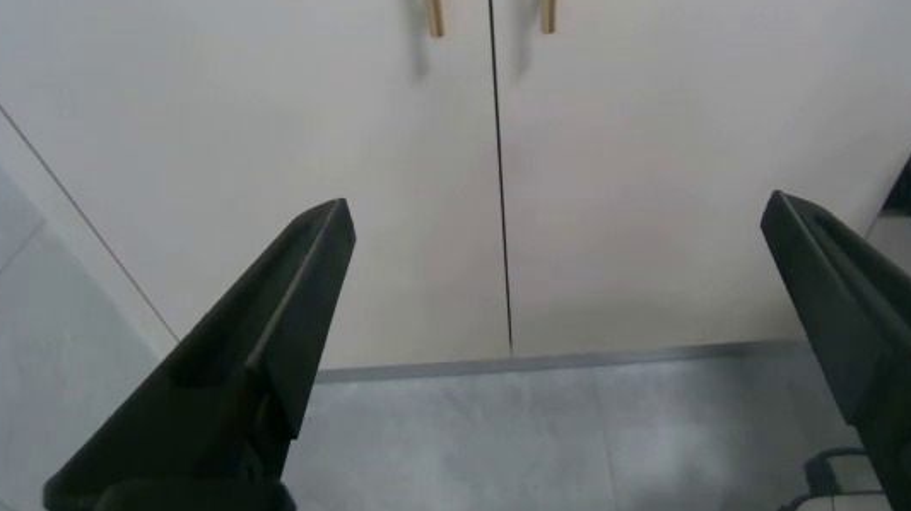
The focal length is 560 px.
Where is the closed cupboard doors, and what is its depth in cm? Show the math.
Position in the image: (486, 129)
Edge pixels: (31, 147), (496, 147)
Span in pixels = 496 - 31 = 465 px
Actual span ≈ 37.9 cm
Depth = focal length × actual span / span in pixels = 560 × 37.9 / 465 = 45.6 cm
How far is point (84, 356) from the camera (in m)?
0.55
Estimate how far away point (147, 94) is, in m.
0.42
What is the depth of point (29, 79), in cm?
41.4
